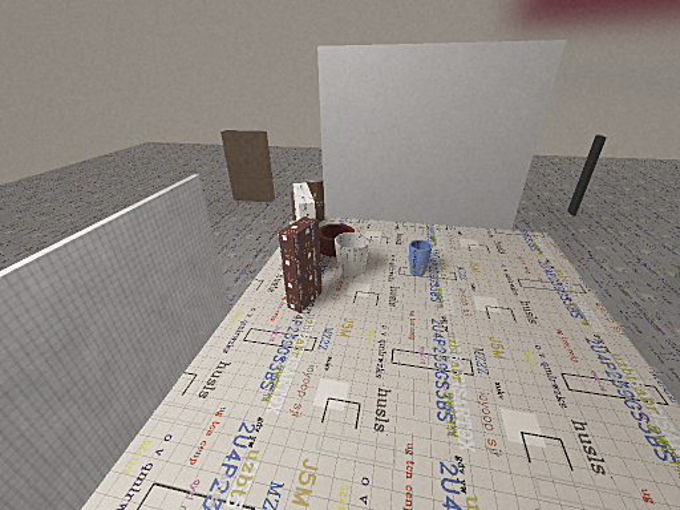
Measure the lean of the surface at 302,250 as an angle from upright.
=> 0 deg
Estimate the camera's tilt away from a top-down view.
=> 59 deg
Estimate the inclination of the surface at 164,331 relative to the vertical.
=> 0 deg
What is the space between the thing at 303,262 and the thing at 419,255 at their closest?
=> 20.7 cm
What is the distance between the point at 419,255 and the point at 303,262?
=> 26.5 cm
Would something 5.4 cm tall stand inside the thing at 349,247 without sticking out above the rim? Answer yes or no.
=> yes
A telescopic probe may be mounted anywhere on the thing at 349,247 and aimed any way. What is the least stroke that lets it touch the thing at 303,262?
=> 6.9 cm
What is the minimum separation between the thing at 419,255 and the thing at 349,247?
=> 9.0 cm
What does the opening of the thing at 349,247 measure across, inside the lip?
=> 7.4 cm
